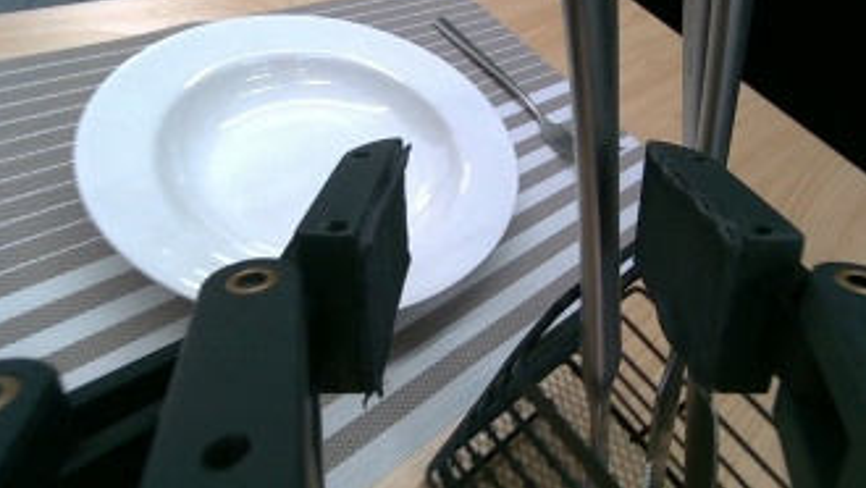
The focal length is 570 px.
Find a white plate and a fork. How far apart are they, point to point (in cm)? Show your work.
White plate: at (224, 122), depth ≈ 30.9 cm
Fork: at (555, 135), depth ≈ 39.6 cm
Difference across the image ≈ 19.1 cm
Depth difference = 39.6 − 30.9 = 8.7 cm
Total distance = √(difference across the image² + depth difference²) = √(19.1² + 8.7²) = 21.0 cm
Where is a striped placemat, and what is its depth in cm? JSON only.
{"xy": [40, 295], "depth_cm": 23.6}
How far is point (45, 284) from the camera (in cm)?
23.9
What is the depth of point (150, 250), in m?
0.226
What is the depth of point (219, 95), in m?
0.310
